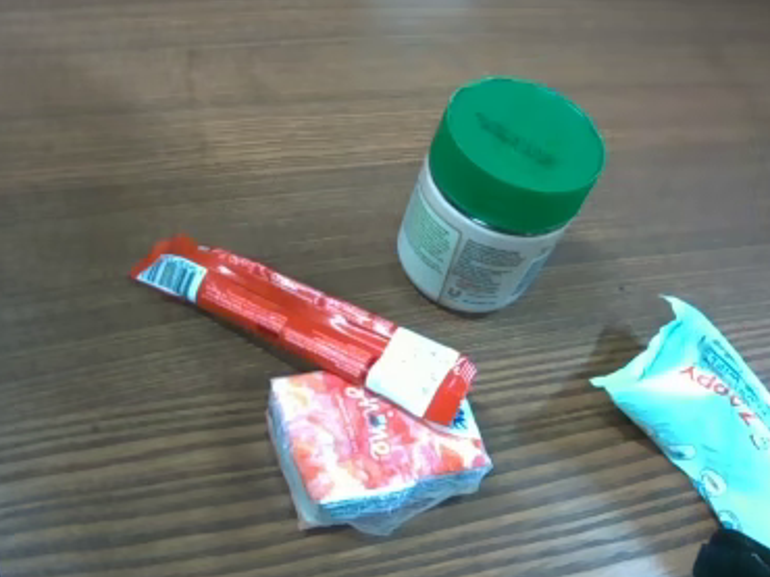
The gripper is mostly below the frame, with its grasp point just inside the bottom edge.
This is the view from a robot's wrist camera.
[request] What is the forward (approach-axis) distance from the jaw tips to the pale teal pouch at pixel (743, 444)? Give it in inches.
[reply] 5.9 inches.
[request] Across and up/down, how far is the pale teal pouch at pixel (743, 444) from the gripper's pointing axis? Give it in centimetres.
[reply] Right by 15.8 centimetres and down by 8.7 centimetres.
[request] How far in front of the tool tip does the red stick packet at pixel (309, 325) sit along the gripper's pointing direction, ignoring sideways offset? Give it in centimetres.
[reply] 16.6 centimetres.
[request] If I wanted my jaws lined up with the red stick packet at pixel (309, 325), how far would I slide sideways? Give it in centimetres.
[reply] Left by 1.5 centimetres.
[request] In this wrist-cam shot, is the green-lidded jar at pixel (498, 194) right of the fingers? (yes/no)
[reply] Yes.
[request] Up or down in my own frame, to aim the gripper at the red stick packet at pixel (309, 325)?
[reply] Down.
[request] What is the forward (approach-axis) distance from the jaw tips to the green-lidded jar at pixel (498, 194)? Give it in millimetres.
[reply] 178 millimetres.
